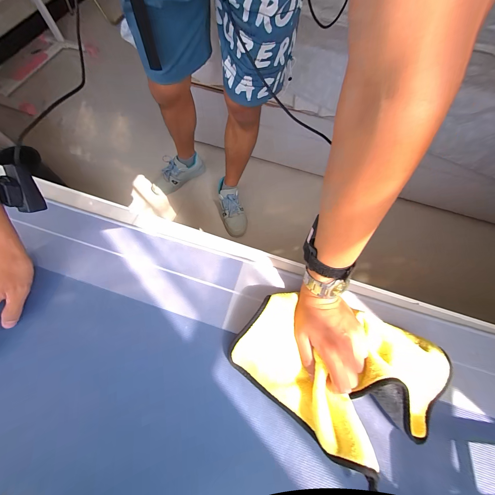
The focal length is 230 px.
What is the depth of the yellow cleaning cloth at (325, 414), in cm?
31.1
